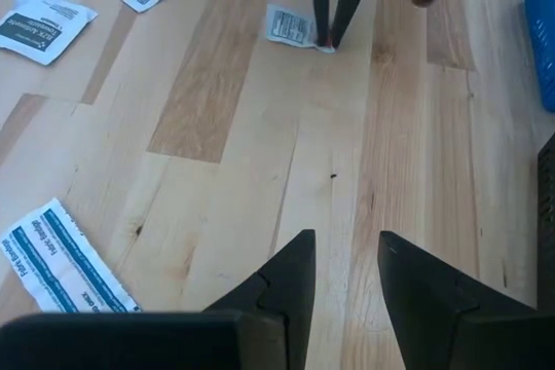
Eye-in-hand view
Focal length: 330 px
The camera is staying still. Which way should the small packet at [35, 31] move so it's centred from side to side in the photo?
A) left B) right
B)
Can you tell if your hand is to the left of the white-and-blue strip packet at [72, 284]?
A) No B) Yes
A)
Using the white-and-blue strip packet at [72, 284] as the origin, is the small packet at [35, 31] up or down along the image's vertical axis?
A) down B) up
B)
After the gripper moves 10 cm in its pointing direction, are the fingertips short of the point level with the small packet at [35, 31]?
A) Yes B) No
A)
